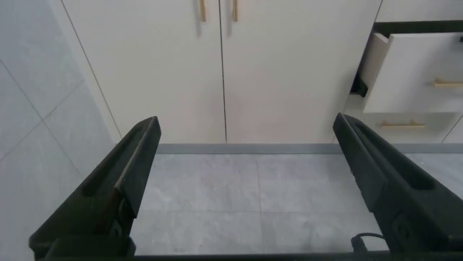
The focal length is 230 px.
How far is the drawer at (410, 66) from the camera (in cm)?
66.1
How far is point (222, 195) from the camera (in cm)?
87.0
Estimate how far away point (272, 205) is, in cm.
83.1
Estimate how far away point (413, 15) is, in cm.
60.9
